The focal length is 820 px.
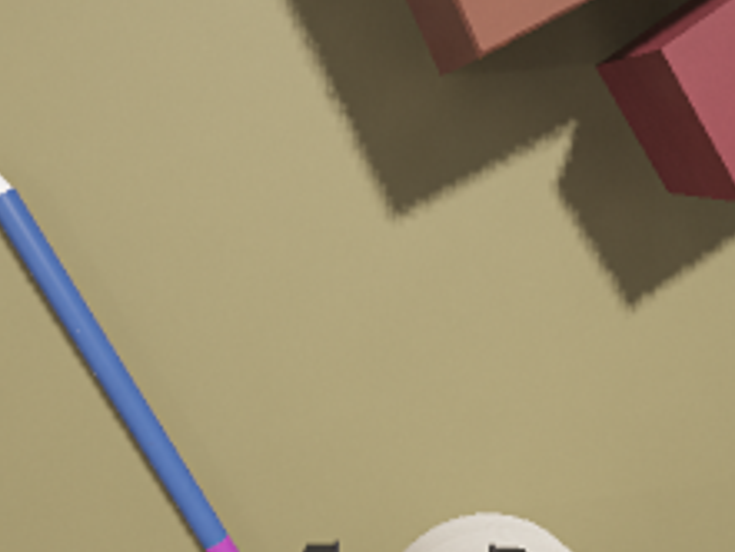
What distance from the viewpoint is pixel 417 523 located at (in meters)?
0.22

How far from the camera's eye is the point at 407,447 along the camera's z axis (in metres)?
0.22

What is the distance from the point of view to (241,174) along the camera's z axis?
20.3 cm

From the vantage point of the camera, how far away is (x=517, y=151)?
8.18 inches

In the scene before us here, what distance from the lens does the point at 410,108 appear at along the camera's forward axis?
0.20 metres

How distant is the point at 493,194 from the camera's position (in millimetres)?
209

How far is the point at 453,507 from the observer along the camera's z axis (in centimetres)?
22.1

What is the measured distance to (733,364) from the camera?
0.727ft
